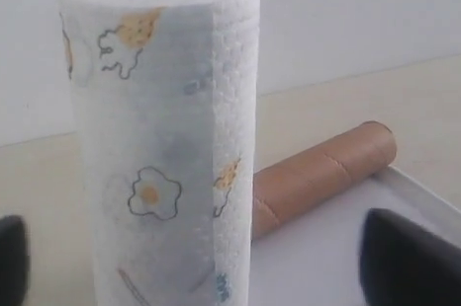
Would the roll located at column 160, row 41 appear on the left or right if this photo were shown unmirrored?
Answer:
left
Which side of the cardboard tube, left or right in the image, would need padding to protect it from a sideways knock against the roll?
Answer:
left
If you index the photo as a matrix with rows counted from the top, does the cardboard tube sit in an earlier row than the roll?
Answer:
no
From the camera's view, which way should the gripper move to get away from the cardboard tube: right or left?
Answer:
left
